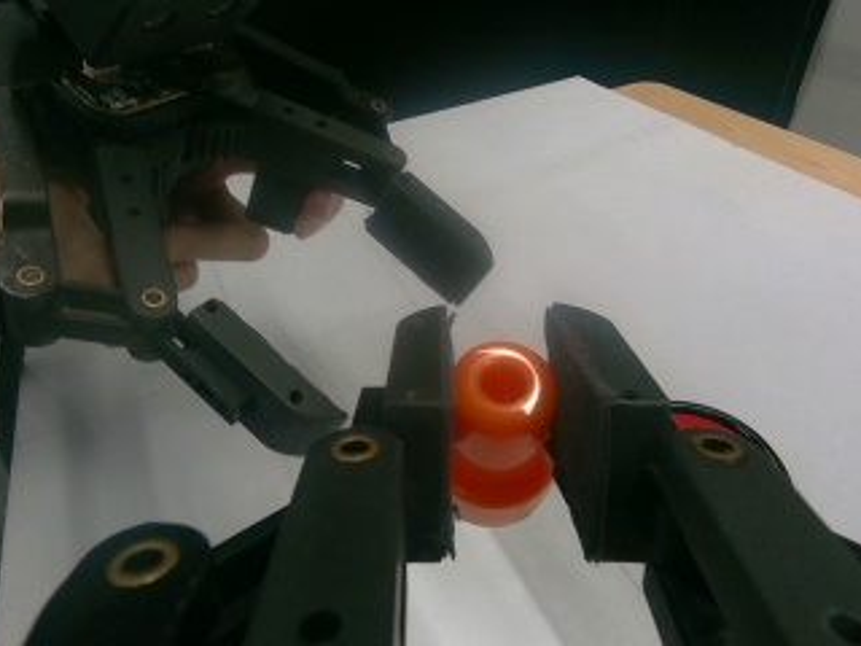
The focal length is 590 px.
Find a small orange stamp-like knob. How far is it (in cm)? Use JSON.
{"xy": [501, 375], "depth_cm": 9.4}
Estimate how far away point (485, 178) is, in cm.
42.7
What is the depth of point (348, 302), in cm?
32.7
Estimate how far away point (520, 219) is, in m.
0.384
